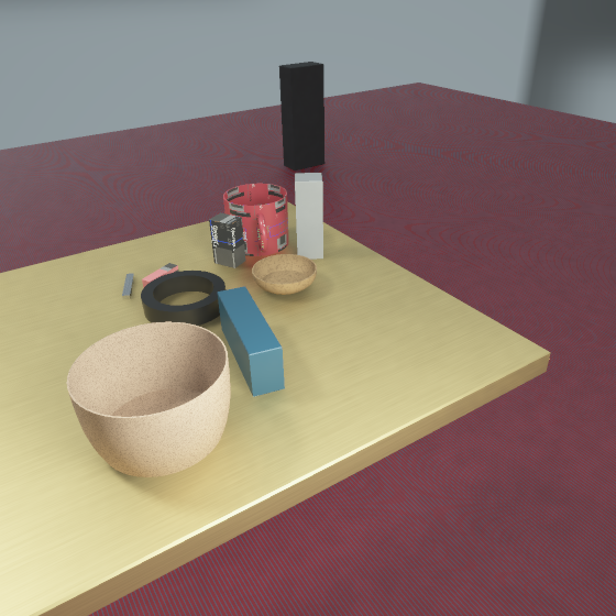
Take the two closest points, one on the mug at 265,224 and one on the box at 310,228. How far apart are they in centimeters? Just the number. 1.8
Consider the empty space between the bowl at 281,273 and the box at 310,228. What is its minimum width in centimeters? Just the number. 3.6
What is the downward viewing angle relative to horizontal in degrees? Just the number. 31
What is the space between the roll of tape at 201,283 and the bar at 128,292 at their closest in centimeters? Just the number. 2.8
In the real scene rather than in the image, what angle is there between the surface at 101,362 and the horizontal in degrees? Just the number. 88
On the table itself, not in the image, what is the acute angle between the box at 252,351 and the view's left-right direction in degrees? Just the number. 69
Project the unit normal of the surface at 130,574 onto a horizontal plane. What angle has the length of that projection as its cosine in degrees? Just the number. 1
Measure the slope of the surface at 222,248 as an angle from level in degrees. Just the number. 90
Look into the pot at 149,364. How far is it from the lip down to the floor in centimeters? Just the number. 7.4
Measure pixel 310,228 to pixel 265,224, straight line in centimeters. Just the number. 6.6
